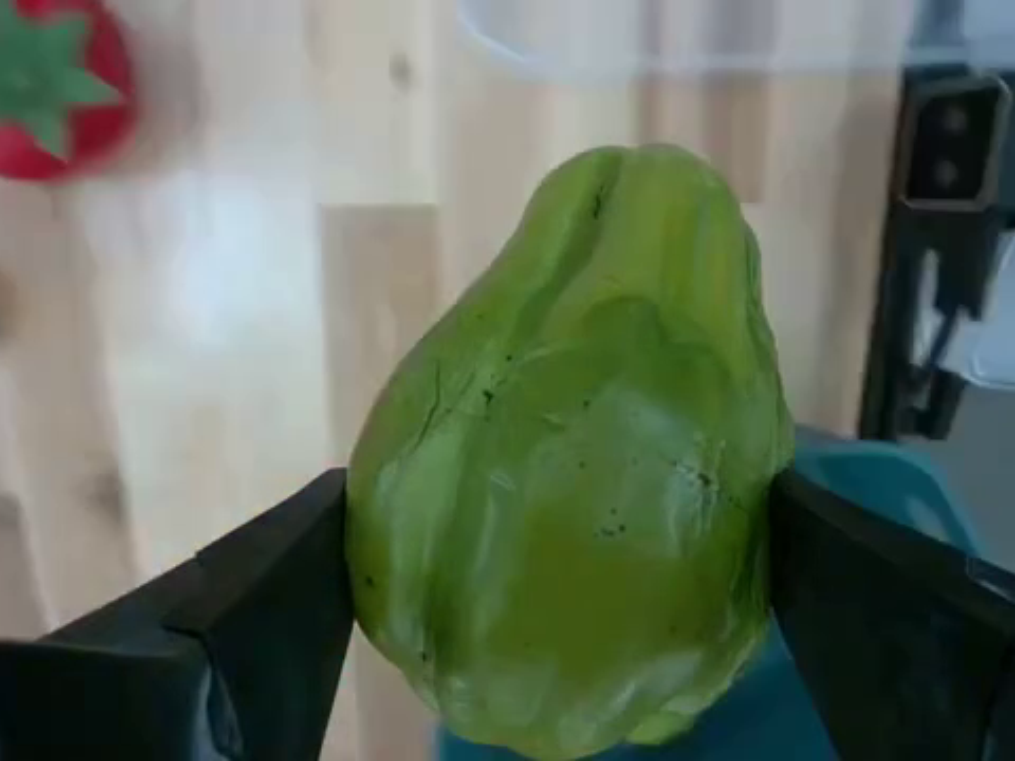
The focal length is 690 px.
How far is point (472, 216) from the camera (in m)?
0.271
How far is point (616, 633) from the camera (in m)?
0.090
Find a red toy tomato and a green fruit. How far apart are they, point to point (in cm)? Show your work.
Red toy tomato: pixel (9, 70), depth ≈ 18.9 cm
Green fruit: pixel (571, 451), depth ≈ 9.1 cm
Gap across the image ≈ 17.5 cm
Depth gap = 18.9 - 9.1 = 9.8 cm
Total distance = sqrt(gap across the image^2 + depth gap^2) = sqrt(17.5^2 + 9.8^2) = 20.1 cm
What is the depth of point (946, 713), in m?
0.066
